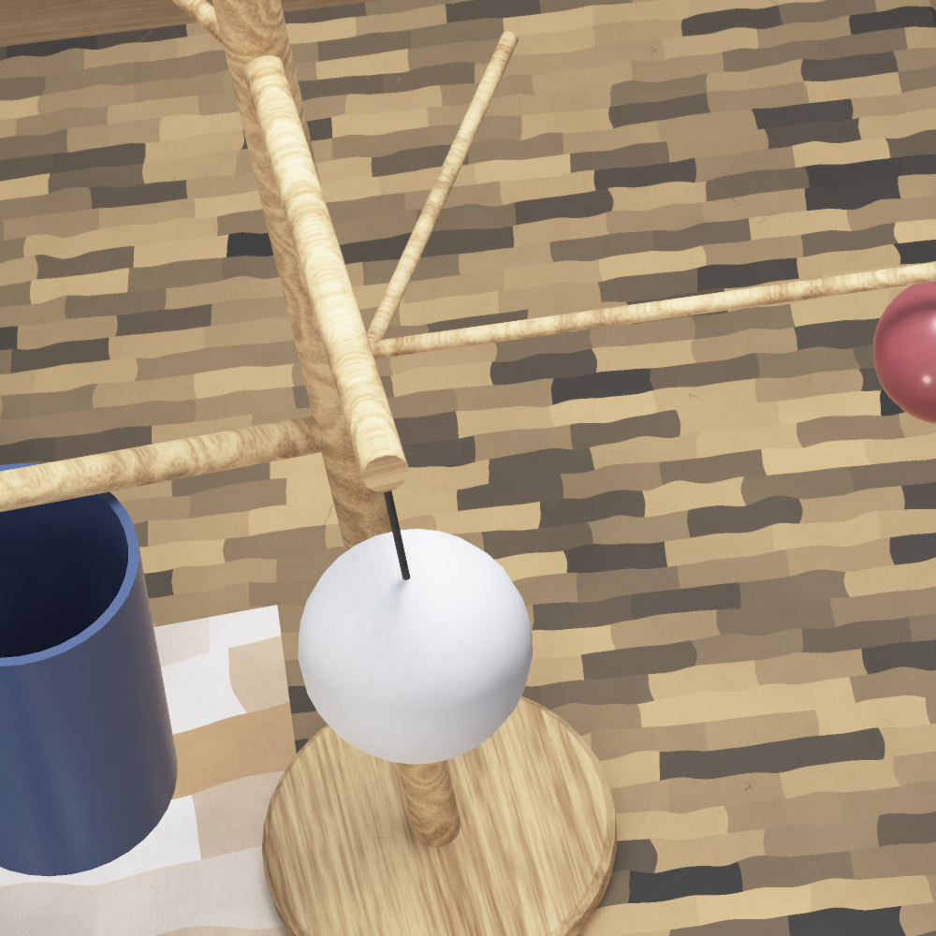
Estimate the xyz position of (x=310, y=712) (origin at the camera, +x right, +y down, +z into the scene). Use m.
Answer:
(-0.059, 0.091, 1.227)

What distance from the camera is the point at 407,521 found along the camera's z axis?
127.6 cm

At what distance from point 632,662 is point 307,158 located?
1.448 feet

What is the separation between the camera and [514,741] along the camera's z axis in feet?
3.91

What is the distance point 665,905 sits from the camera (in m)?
1.16

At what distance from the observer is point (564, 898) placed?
3.769 feet

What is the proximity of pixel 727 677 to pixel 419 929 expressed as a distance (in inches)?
6.13

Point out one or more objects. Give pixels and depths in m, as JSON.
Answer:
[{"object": "ball", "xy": [415, 647], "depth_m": 0.769}]

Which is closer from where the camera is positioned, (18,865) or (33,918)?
(18,865)

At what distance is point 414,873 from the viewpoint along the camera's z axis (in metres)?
1.16

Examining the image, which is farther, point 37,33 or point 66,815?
point 37,33

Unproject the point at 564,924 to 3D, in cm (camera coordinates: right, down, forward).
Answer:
(3.4, 15.9, 114.4)

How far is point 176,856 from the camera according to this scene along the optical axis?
1.19 metres

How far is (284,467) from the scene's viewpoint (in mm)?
1299

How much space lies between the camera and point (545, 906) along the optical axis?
1148mm

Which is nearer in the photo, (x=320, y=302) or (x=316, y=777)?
(x=320, y=302)

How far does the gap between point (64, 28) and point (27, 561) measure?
1.45 m

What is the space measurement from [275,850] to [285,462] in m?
0.19
